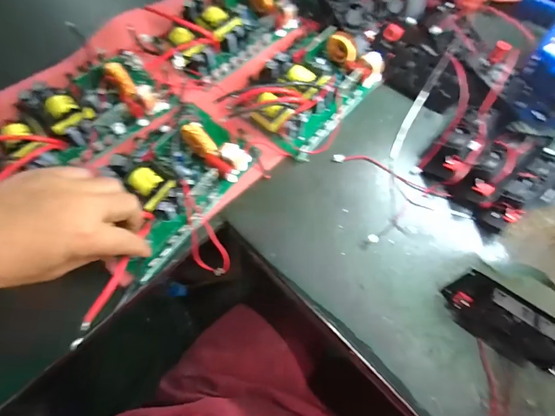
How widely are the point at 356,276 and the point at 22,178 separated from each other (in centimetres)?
32.8

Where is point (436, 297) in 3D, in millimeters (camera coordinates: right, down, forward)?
(176, 99, 358)

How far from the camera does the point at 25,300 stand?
27.35 inches

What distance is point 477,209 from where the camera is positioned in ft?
1.31

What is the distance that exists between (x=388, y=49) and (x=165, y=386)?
565mm

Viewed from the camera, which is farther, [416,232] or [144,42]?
[144,42]

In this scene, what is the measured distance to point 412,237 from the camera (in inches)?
15.22

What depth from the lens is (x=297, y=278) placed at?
366mm

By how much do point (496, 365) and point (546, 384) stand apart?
0.162 ft

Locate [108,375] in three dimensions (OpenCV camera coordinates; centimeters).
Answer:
(-51.8, 51.4, 99.1)

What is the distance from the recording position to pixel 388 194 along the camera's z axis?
1.326 ft

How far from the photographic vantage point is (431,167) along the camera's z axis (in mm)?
411

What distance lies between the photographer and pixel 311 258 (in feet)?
1.22

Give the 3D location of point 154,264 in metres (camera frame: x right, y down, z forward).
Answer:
(-0.135, 0.062, 0.354)

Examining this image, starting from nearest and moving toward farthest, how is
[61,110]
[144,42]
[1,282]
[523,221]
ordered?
[1,282]
[523,221]
[61,110]
[144,42]

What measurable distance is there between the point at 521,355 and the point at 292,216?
0.27m

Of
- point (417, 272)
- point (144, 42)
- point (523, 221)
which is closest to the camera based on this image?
point (523, 221)

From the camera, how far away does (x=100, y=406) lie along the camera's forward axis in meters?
0.97

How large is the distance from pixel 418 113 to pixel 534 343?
292 mm

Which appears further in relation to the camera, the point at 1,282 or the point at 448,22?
the point at 448,22

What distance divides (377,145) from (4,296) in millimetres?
761

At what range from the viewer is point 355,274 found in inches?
14.56

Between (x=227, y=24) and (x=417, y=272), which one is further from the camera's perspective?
(x=227, y=24)
